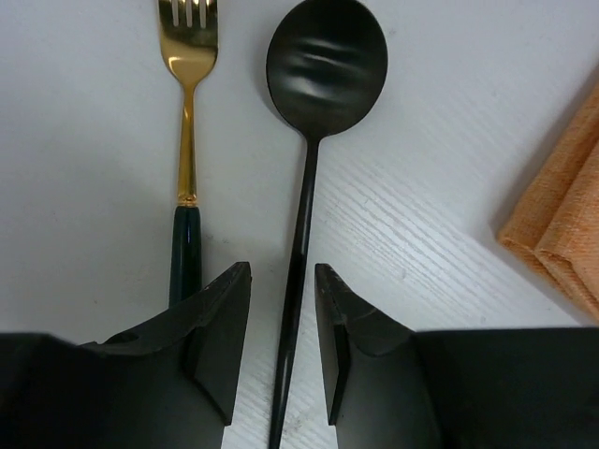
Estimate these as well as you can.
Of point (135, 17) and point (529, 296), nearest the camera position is point (135, 17).
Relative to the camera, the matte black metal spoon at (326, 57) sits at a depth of 5.6 inches.
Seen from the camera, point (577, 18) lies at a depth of 7.0 inches.
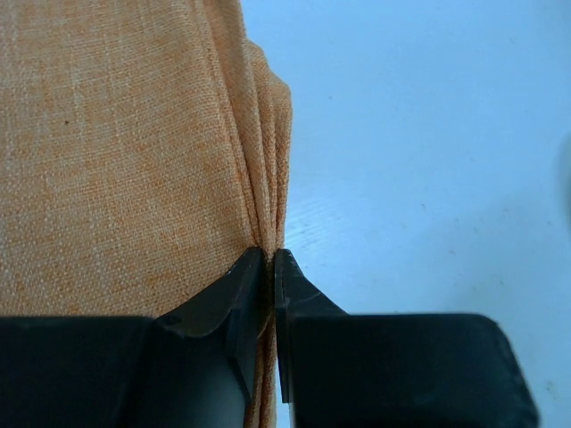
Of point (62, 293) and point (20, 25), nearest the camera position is point (62, 293).
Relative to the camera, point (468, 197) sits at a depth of 11.3 inches.
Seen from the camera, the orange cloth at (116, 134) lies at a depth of 6.1 inches.
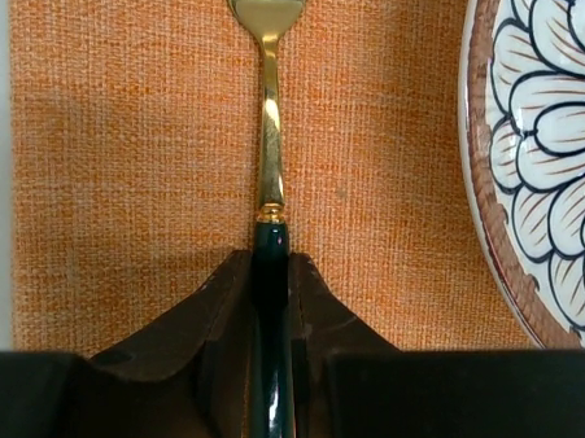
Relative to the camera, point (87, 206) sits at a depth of 5.3 inches.
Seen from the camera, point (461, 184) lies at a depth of 6.2 inches.
